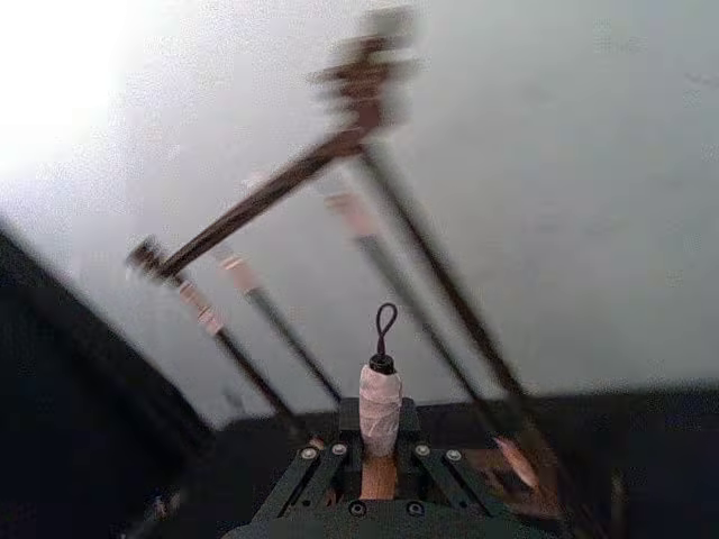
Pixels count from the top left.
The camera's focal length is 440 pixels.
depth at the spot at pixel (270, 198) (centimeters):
25.8
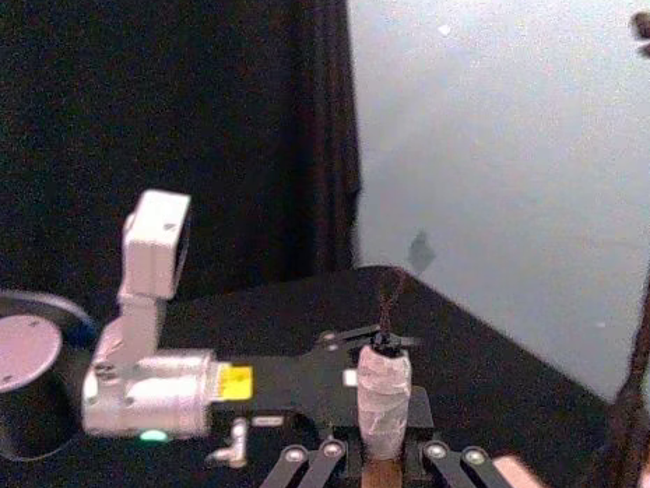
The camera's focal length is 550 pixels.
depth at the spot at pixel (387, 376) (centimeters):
13.1
